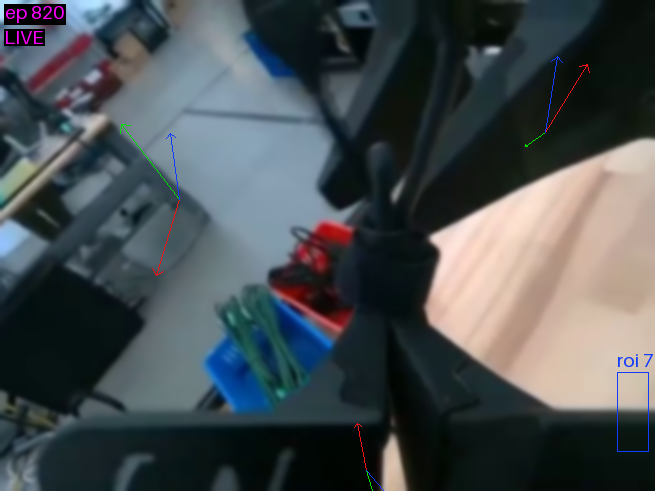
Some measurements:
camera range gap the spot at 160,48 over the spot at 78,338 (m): 3.51
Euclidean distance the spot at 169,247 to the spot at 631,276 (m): 2.90
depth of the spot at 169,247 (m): 2.96
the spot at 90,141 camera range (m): 2.37
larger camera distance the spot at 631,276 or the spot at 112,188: spot at 112,188
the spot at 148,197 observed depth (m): 3.01
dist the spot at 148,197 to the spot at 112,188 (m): 0.37
